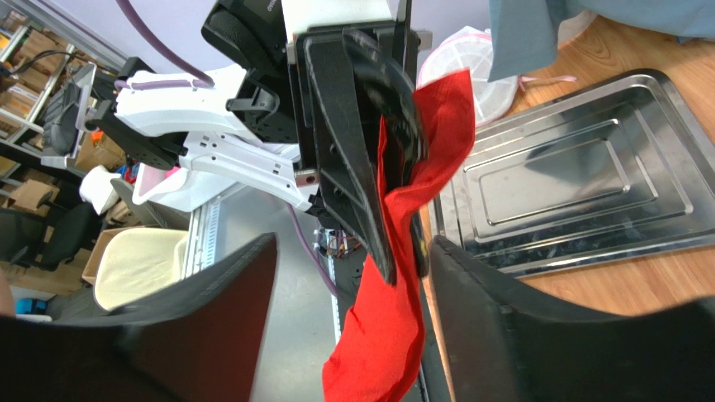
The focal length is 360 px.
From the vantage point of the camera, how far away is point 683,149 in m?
0.432

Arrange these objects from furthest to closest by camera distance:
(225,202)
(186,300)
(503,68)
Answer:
(225,202) > (503,68) > (186,300)

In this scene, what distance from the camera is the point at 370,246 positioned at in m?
0.189

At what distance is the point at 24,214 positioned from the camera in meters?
3.199

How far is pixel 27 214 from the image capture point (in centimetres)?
321.7

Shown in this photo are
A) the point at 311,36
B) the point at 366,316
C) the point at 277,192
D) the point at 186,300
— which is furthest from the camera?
the point at 277,192

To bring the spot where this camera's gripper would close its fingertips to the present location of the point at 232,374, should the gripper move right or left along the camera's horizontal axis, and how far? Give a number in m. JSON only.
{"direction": "left", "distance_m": 0.032}

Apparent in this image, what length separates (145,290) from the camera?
1.344 m

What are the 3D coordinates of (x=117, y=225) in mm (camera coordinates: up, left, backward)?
(-225, 2072, -3146)

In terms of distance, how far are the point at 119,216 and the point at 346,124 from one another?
353.0 cm

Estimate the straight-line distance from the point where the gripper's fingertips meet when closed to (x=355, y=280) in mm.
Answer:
486

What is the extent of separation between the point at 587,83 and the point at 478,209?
249 mm

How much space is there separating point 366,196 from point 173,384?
0.407 feet

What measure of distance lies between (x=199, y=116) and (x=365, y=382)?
304mm

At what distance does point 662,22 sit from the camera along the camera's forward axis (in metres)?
0.437

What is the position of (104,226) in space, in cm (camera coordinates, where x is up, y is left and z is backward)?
(-24.4, 222.1, -319.5)

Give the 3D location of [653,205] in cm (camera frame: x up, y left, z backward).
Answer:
(-0.7, -36.0, -42.7)

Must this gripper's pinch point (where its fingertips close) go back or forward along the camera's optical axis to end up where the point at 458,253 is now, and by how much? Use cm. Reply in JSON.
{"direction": "back", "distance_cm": 3.4}

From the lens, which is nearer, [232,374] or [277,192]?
[232,374]

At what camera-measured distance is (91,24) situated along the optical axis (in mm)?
612

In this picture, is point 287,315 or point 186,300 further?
point 287,315

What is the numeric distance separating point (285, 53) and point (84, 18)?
56.1 cm

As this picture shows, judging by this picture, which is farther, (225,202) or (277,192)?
(225,202)

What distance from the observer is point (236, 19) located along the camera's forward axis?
0.239 metres

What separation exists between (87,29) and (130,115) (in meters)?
0.364

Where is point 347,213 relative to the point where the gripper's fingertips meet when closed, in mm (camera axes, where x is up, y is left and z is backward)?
(9, 2, -70)

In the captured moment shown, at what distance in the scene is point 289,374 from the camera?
0.616 meters
